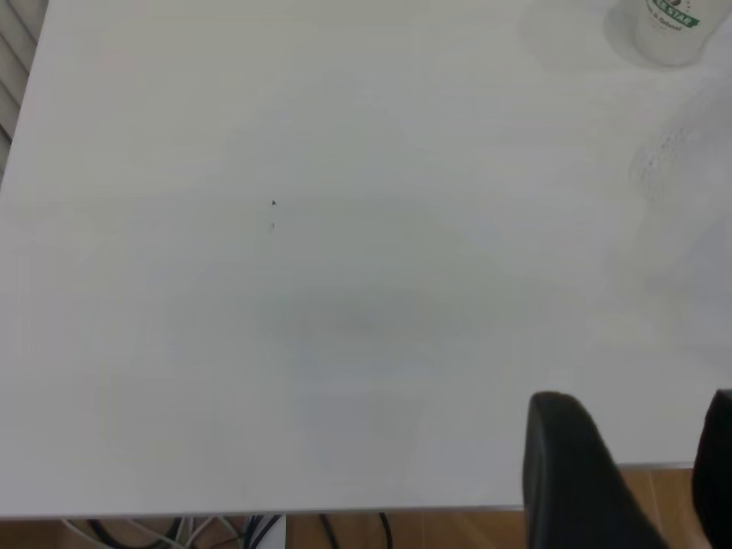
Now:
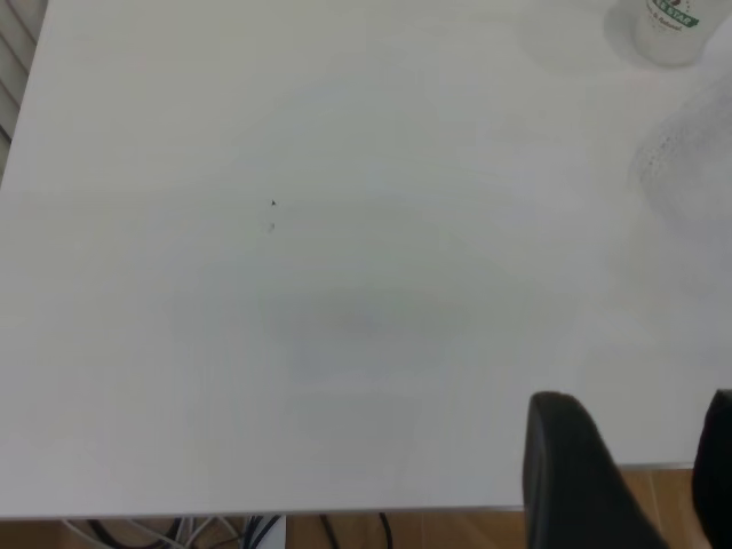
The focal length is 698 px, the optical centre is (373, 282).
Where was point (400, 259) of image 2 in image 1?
[401, 259]
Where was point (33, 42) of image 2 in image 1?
[33, 42]
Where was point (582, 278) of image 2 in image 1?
[583, 278]
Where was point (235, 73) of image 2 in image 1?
[235, 73]
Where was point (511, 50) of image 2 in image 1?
[512, 50]
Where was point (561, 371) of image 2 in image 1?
[561, 371]
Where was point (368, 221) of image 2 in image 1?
[369, 221]
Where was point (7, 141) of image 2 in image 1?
[7, 141]
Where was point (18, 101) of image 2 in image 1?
[19, 100]
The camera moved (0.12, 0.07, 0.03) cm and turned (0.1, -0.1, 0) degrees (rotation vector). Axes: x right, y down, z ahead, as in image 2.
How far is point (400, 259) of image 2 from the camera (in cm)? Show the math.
Same point in image 1: (401, 259)
Lens distortion: small
With the camera's turn undone = (401, 259) rotated by (-0.1, 0.1, 0) degrees = (402, 260)
Shift in x = 402 − 400 = 2 px, too small to triangulate
Depth ≈ 53.6 cm
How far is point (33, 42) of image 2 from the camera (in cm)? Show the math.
Same point in image 1: (33, 42)
Lens distortion: small
With the camera's turn undone = (33, 42) rotated by (-0.1, 0.1, 0) degrees = (35, 44)
Shift in x = 35 − 33 = 2 px, too small to triangulate
Depth ≈ 64.8 cm
